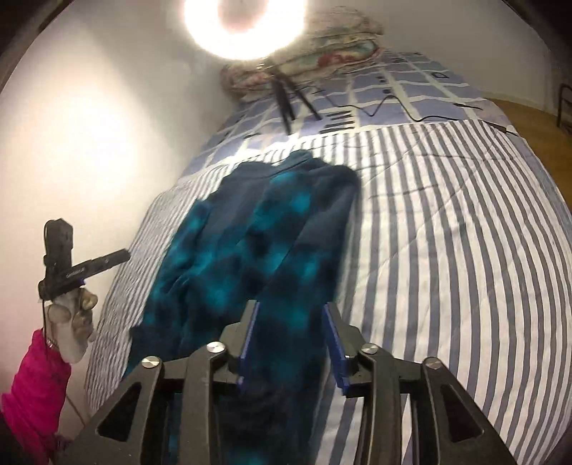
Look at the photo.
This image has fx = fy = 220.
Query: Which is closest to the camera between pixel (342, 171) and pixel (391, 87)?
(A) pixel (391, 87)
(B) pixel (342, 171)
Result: B
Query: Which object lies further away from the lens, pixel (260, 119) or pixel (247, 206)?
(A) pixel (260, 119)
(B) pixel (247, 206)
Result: A
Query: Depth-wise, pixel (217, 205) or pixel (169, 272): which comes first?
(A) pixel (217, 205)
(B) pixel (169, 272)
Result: B
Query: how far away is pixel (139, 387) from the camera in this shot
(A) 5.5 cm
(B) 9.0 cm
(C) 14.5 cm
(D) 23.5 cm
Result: A
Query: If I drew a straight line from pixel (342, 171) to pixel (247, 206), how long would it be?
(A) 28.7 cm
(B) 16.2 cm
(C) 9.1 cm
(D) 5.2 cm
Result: B
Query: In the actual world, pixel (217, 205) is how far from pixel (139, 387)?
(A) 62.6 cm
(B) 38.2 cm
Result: B
